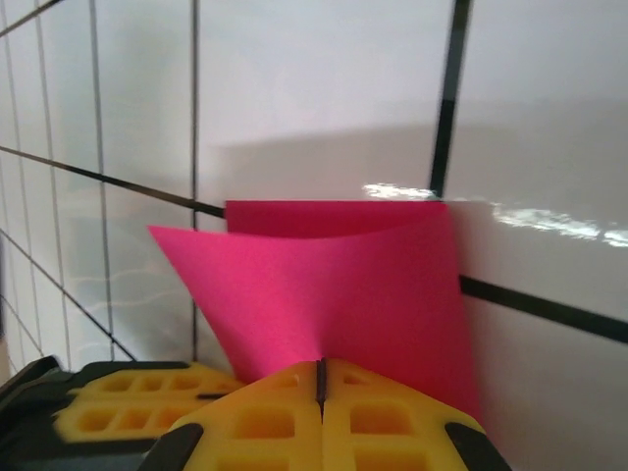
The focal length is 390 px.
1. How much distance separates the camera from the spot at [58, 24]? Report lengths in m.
It's roughly 0.235 metres from the lens.
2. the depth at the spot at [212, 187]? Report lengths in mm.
Maybe 144 millimetres.
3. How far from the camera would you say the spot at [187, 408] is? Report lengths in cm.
12.3 centimetres, roughly.
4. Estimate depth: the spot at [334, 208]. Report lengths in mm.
Somewhere near 103 millimetres.
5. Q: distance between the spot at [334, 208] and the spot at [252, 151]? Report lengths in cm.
Straight line: 3.9 centimetres.
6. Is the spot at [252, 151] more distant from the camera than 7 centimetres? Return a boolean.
true
